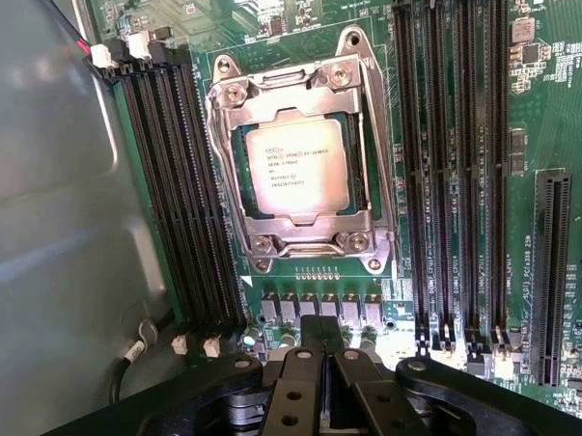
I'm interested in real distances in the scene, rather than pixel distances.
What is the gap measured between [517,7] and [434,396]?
129 millimetres

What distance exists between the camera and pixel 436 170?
0.493ft

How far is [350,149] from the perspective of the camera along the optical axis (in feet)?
0.516

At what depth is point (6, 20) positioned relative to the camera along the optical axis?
0.473 ft

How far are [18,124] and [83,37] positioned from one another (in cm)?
5.7

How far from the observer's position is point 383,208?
0.536 ft

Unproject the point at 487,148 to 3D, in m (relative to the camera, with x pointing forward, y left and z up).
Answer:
(0.143, -0.074, 0.026)

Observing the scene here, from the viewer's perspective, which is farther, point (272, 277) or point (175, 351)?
point (175, 351)

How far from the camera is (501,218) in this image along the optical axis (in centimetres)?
15.0

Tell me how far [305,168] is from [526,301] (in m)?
0.109

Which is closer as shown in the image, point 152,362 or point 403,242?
point 403,242

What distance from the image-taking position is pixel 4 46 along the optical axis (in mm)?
143

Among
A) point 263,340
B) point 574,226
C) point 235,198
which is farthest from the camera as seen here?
point 263,340

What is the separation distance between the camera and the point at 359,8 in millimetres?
144

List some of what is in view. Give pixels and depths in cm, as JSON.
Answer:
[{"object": "cpu", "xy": [296, 166], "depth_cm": 16.3}]

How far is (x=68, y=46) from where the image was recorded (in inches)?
6.67

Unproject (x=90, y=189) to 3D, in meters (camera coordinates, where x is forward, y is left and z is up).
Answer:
(0.177, 0.094, 0.013)

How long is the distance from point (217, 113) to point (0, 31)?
0.085m
